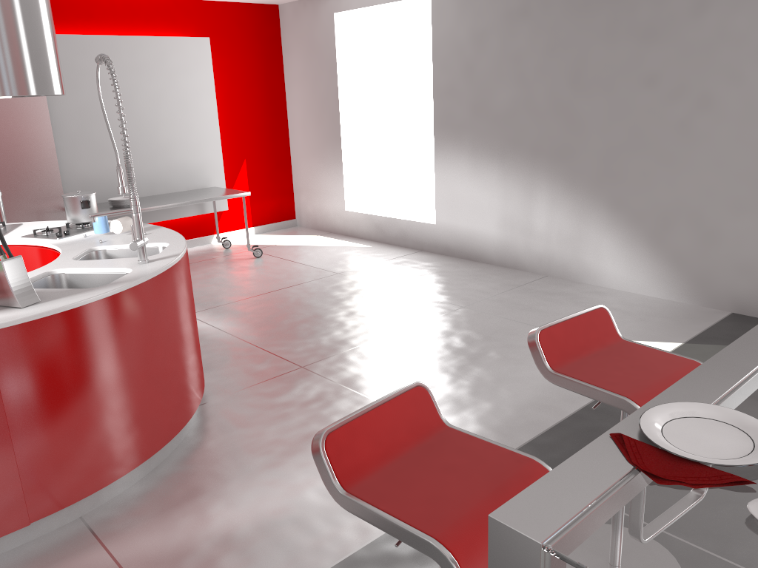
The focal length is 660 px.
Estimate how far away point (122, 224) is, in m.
3.605
